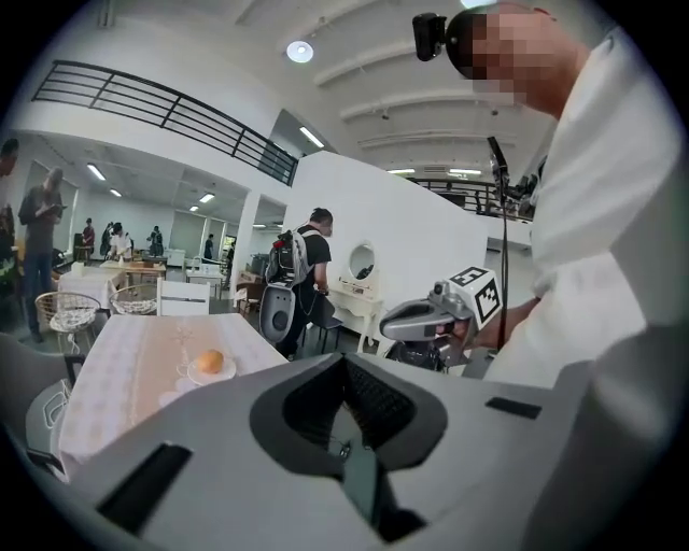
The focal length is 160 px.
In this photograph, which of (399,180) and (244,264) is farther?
(244,264)

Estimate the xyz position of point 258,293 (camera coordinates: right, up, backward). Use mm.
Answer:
(-1257, -277, -2228)

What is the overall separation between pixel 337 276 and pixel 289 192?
8.366 feet

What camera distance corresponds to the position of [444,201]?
1.999m

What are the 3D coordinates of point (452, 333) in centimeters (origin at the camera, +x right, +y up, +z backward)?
(16.8, -9.1, -21.7)

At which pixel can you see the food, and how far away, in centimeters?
(211, 362), 35.6 centimeters

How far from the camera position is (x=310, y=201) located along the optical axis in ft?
10.754

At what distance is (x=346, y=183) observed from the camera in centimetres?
285.6

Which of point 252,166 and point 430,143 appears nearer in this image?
point 252,166

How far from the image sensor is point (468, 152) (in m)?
4.146

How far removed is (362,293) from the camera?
98.84 inches

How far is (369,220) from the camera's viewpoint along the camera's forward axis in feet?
8.481

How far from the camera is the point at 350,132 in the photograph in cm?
501.0

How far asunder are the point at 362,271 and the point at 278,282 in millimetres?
1600

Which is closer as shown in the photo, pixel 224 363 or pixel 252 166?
pixel 224 363

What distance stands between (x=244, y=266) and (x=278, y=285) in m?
2.520

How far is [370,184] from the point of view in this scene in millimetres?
2596

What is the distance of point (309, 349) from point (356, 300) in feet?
2.964
